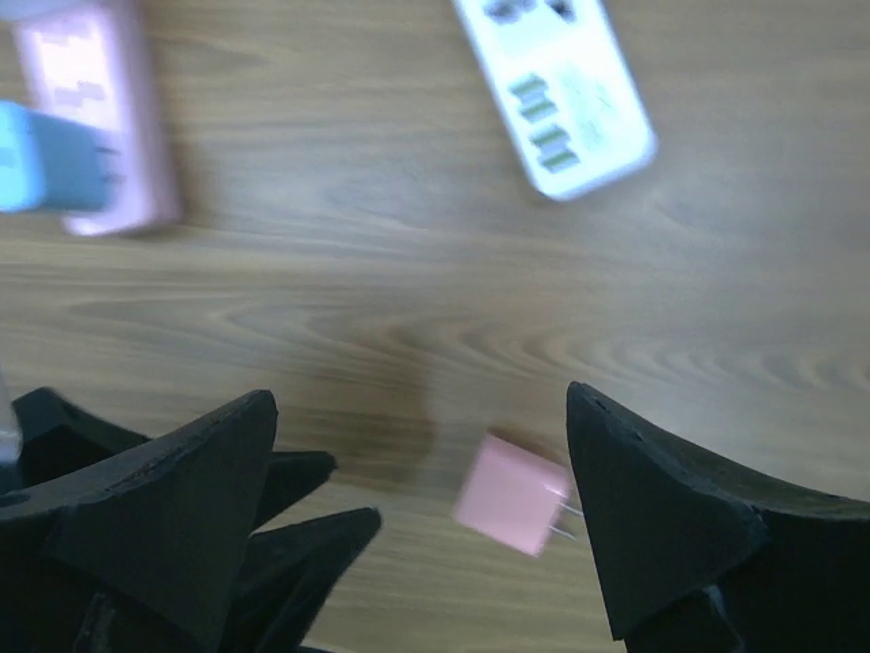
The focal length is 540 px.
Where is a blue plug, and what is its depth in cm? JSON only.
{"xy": [48, 157], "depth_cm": 22.0}
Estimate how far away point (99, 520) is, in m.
0.074
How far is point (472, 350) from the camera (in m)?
0.262
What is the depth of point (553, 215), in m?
0.248
